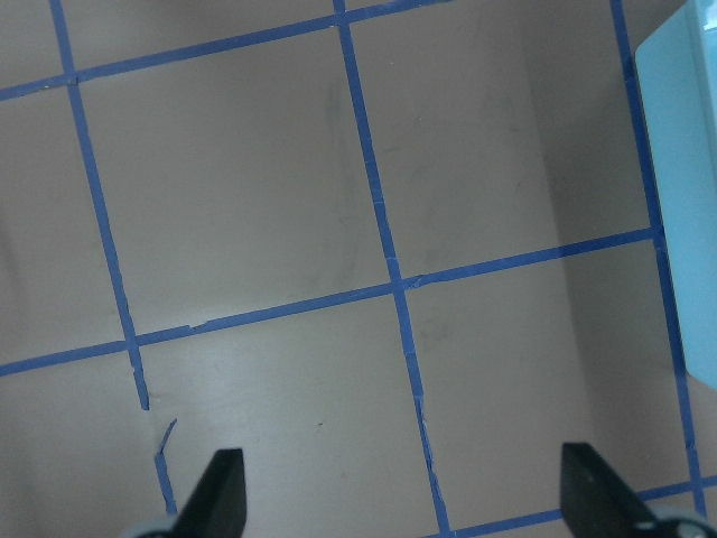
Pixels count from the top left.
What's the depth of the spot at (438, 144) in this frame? 0.458m
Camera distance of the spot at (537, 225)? 0.463m
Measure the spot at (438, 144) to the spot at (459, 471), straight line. 0.297m
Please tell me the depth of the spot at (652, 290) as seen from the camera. 0.467m
